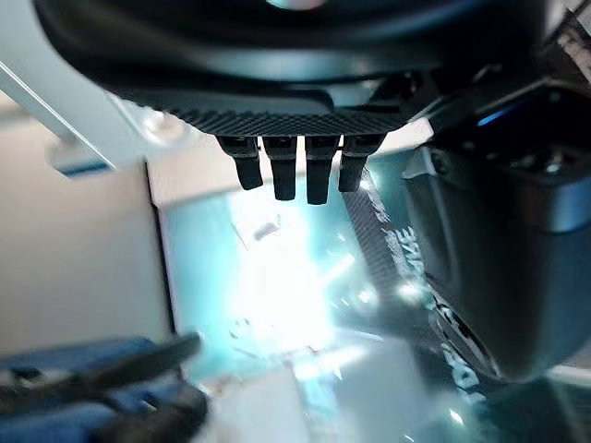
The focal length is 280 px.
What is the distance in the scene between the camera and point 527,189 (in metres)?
0.049

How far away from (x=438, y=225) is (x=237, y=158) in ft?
0.345

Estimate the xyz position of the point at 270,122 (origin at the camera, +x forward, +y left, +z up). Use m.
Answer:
(0.068, 0.010, 0.026)

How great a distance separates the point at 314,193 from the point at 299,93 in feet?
0.360

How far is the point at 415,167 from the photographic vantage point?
0.228 ft

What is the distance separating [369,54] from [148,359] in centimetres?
45.9

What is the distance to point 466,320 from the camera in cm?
7.6

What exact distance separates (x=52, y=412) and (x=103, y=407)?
4.1 cm

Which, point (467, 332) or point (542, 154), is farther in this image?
point (467, 332)

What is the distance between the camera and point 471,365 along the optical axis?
0.091 meters

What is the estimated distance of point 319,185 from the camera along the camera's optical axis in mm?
155

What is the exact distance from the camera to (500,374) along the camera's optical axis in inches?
2.95

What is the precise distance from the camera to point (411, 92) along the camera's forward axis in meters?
0.056

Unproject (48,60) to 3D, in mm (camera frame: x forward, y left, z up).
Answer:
(413, 392, 255)

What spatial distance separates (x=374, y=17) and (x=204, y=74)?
3.1 centimetres

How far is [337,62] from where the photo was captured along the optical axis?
0.164 ft

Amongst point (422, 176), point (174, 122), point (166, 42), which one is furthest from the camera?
point (174, 122)

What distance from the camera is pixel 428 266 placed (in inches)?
3.15

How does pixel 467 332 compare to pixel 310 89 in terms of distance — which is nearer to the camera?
pixel 310 89

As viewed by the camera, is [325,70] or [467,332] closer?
[325,70]

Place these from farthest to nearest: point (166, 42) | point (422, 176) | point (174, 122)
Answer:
point (174, 122), point (422, 176), point (166, 42)

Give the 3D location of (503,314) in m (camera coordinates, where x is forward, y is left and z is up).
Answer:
(0.064, -0.045, -0.019)

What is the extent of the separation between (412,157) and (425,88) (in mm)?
19
